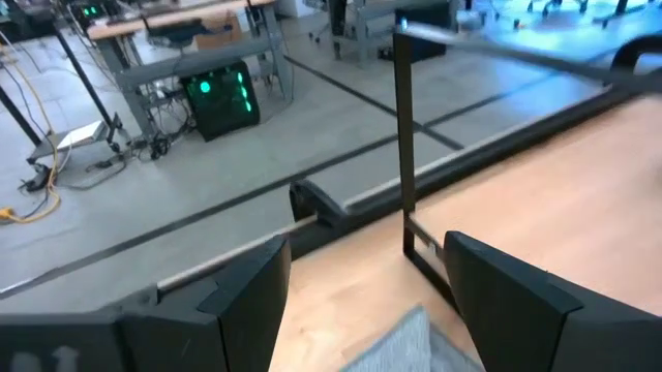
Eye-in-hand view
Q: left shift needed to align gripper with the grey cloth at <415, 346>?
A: No.
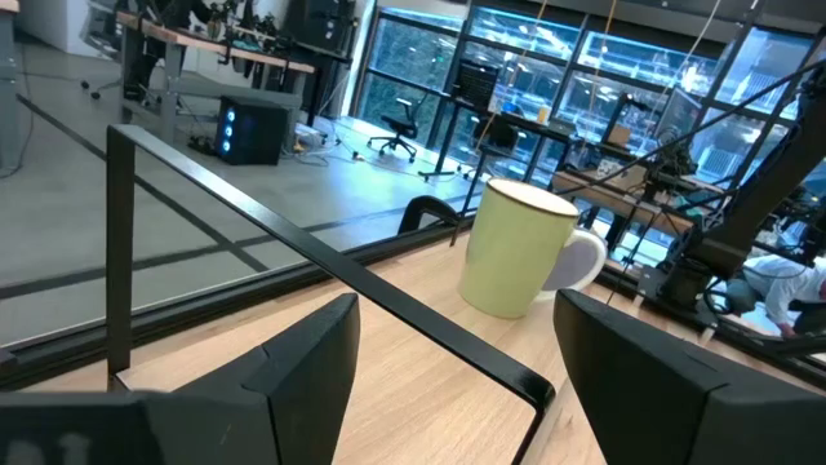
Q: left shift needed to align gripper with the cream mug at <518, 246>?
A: No.
